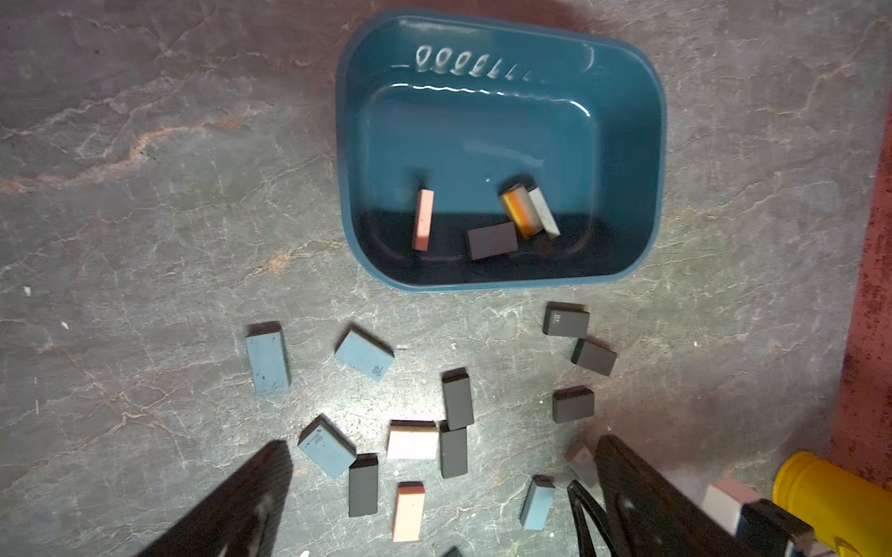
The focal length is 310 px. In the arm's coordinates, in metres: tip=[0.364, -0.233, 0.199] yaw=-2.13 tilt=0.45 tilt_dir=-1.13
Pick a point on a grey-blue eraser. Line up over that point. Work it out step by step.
Grey-blue eraser: at (540, 495)
Going straight down, the gripper lands at: (388, 318)
Offset right in the image ~ 0.150 m
Offset up in the image ~ -0.182 m
Image right, in the arm's axes = (cos(yaw), sin(yaw)) = (cos(-2.13), sin(-2.13)) = (-0.531, -0.848)
Image up, in the arm's axes = (-sin(yaw), cos(yaw)) = (0.848, -0.531)
Move = offset right * image right + offset up * image up = 0.150 * (-0.531, -0.848) + (-0.182) * (0.848, -0.531) = (-0.234, -0.031) m
Goal = tip + move = (0.364, -0.233) + (-0.234, -0.031) = (0.130, -0.264) m
Distance to move = sqrt((-0.234)**2 + (-0.031)**2) = 0.236 m
Already lined up (within 0.02 m)? 0.236 >= 0.02, so no
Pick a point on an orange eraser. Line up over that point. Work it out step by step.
Orange eraser: at (425, 196)
Going straight down, the gripper lands at: (388, 318)
Offset right in the image ~ 0.028 m
Offset up in the image ~ 0.095 m
Image right, in the arm's axes = (cos(yaw), sin(yaw)) = (cos(-2.13), sin(-2.13)) = (-0.531, -0.848)
Image up, in the arm's axes = (-sin(yaw), cos(yaw)) = (0.848, -0.531)
Move = offset right * image right + offset up * image up = 0.028 * (-0.531, -0.848) + 0.095 * (0.848, -0.531) = (0.066, -0.074) m
Goal = tip + move = (0.364, -0.233) + (0.066, -0.074) = (0.430, -0.307) m
Distance to move = sqrt(0.066**2 + (-0.074)**2) = 0.099 m
Already lined up (within 0.02 m)? 0.099 >= 0.02, so no
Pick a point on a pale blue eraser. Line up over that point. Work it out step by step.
Pale blue eraser: at (265, 345)
Going straight down, the gripper lands at: (388, 318)
Offset right in the image ~ -0.095 m
Offset up in the image ~ -0.011 m
Image right, in the arm's axes = (cos(yaw), sin(yaw)) = (cos(-2.13), sin(-2.13)) = (-0.531, -0.848)
Image up, in the arm's axes = (-sin(yaw), cos(yaw)) = (0.848, -0.531)
Move = offset right * image right + offset up * image up = -0.095 * (-0.531, -0.848) + (-0.011) * (0.848, -0.531) = (0.041, 0.086) m
Goal = tip + move = (0.364, -0.233) + (0.041, 0.086) = (0.405, -0.147) m
Distance to move = sqrt(0.041**2 + 0.086**2) = 0.095 m
Already lined up (within 0.02 m)? 0.095 >= 0.02, so no
